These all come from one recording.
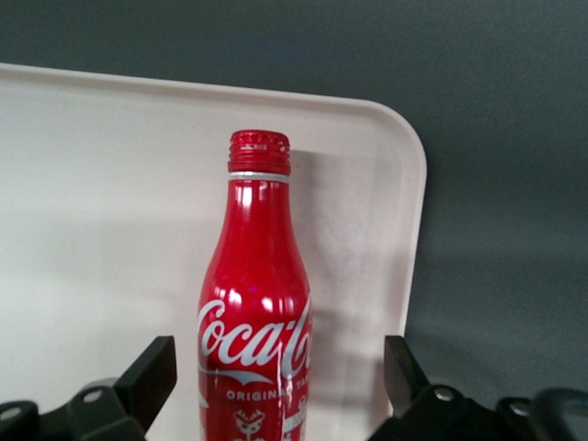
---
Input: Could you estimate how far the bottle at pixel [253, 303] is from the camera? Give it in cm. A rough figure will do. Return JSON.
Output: {"value_cm": 13}
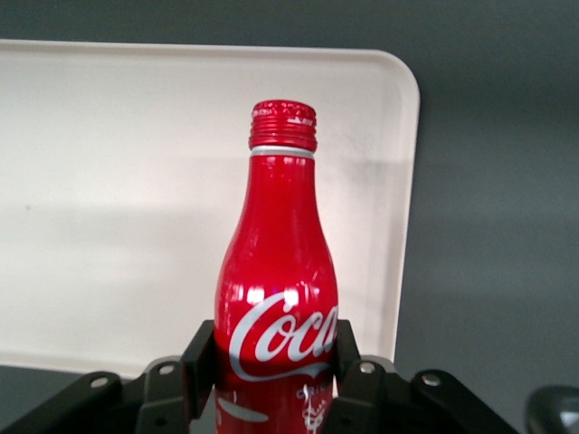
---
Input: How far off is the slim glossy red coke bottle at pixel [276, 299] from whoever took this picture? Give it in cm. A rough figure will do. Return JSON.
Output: {"value_cm": 12}
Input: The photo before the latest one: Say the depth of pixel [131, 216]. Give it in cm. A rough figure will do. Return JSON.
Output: {"value_cm": 19}
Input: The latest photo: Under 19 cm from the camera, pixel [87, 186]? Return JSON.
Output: {"value": false}
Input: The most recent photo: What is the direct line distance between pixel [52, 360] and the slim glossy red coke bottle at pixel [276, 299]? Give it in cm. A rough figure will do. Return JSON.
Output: {"value_cm": 30}
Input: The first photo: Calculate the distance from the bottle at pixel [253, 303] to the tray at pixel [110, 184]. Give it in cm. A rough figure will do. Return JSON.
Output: {"value_cm": 12}
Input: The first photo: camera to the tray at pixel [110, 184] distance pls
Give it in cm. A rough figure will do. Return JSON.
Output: {"value_cm": 19}
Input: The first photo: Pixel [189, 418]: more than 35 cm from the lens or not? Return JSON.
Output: {"value": false}
